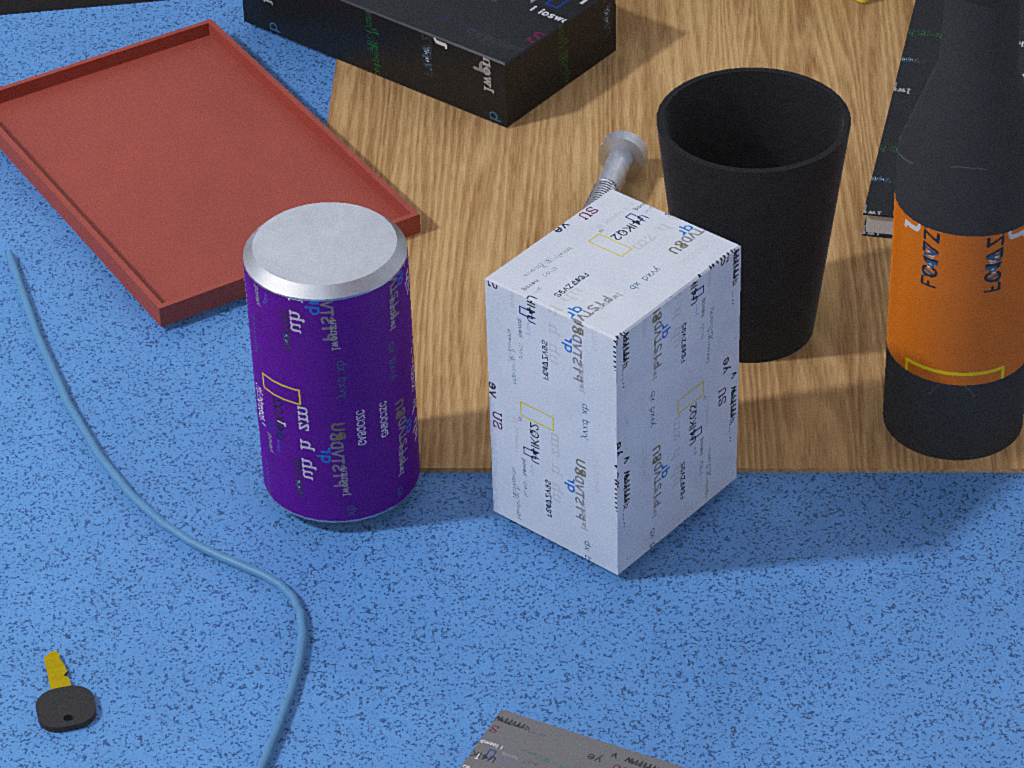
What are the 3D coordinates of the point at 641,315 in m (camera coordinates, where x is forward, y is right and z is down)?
(1.239, 0.050, -0.026)

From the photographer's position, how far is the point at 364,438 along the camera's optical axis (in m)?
1.302

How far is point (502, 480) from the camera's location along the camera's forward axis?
1320 millimetres

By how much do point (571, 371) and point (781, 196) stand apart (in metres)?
0.148

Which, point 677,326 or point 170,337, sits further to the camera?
point 170,337

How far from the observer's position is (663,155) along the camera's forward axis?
1368mm

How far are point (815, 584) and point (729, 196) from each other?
0.560 feet

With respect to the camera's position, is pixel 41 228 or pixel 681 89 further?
pixel 41 228

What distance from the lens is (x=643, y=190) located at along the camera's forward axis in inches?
59.93

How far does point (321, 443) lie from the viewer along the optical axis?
1.301 m

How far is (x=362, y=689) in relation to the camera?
1254 mm

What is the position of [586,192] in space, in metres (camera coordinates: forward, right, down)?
(1.522, 0.035, -0.091)

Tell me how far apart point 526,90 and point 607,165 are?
0.081m

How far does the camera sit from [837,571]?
1.303 meters

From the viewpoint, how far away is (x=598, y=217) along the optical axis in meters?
1.293

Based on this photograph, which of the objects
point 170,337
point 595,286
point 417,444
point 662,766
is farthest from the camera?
point 170,337
